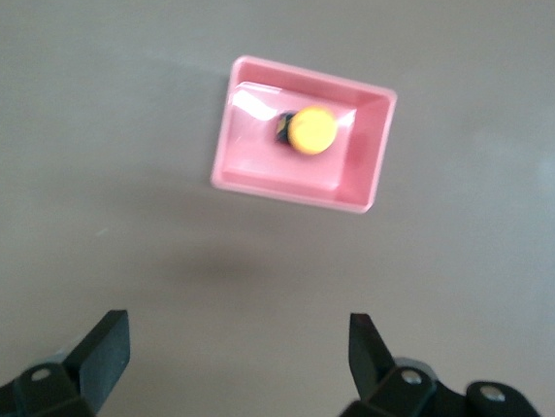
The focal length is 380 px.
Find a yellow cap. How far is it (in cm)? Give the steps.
Location: (313, 127)
Edges: (288, 130), (337, 130)
Size in pixels = 337 - 288 = 49 px
Actual size ≈ 4.1 cm
Distance from the camera = focal length · actual size / size in pixels = 380 · 4.1 / 49 = 31.8 cm
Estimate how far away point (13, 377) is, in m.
0.373
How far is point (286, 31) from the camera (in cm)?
37.6
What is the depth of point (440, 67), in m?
0.408
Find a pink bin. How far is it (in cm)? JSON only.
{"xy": [255, 164], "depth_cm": 38.8}
